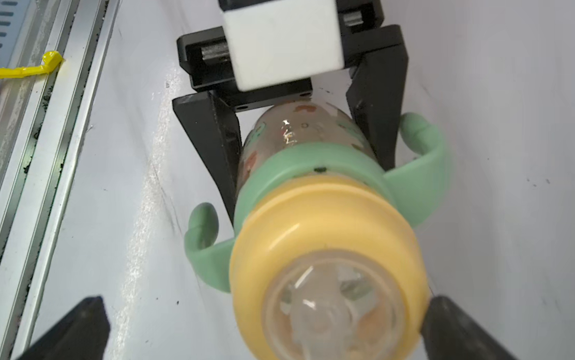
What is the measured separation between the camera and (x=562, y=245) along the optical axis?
27.4cm

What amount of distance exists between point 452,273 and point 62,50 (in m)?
0.373

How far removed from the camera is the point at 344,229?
89mm

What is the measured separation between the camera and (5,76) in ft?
0.914

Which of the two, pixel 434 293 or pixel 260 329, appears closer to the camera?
pixel 260 329

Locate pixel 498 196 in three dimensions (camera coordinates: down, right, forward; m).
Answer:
(0.009, 0.157, 0.278)

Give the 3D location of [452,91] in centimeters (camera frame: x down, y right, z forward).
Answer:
(-7.0, 13.5, 29.0)

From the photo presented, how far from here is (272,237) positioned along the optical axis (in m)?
0.090

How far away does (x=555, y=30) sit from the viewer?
11.70 inches

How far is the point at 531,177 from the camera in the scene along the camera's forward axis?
0.919ft

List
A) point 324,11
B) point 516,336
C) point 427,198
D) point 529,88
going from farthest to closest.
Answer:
point 529,88, point 516,336, point 427,198, point 324,11

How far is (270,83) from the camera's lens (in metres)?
0.089

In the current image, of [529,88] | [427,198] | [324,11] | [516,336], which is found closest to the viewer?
[324,11]

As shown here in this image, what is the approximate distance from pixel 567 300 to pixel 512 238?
0.157 ft

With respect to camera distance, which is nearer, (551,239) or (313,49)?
(313,49)

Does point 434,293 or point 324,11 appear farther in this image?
point 434,293

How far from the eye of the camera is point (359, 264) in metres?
0.090

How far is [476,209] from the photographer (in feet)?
0.909

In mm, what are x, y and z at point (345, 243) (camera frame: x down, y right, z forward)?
(13, 14, 89)

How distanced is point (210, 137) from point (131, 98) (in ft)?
0.548

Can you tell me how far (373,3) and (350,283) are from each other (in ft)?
0.387

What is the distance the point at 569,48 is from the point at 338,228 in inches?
12.76

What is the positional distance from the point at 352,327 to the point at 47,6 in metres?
0.369
